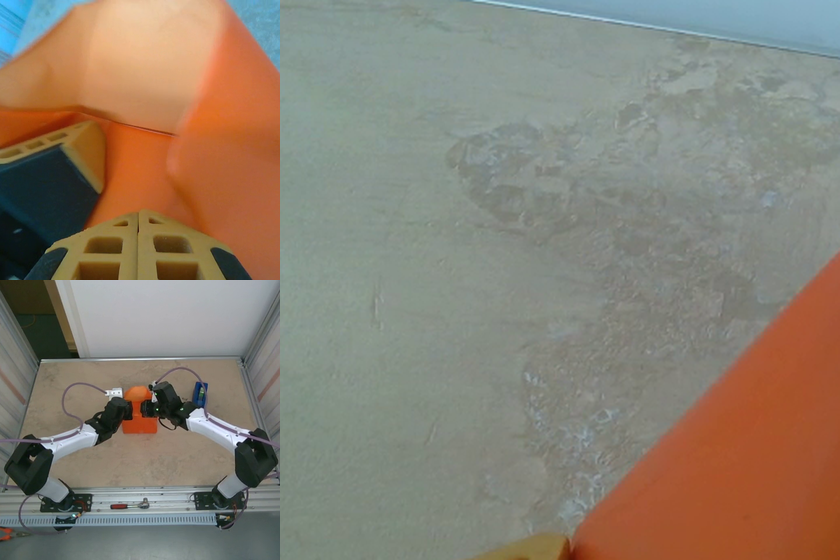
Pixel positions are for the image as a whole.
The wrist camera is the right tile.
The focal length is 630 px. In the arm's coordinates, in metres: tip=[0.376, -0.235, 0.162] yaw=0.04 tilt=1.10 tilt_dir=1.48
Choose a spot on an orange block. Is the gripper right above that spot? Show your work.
Orange block: at (823, 495)
Spot straight below the gripper: (658, 557)
Offset right in the image ≈ 0.002 m
Offset up in the image ≈ -0.008 m, ignoring height (the point only appears above the landing spot because of the viewpoint)
Image right, in the arm's axes = (cos(yaw), sin(yaw)) = (cos(0.04), sin(0.04)) = (0.999, 0.040)
Image up, in the arm's axes = (-sin(yaw), cos(yaw)) = (-0.040, 0.999)
Move = offset right × image right + offset up × image up = 0.002 × (0.999, 0.040) + (-0.008) × (-0.040, 0.999) = (0.002, -0.008) m
Goal = tip + move = (0.376, -0.235) + (0.002, -0.008) = (0.378, -0.243) m
Length of the move = √(0.002² + (-0.008)²) = 0.008 m
Lined up (within 0.02 m)? 0.008 < 0.02, so yes
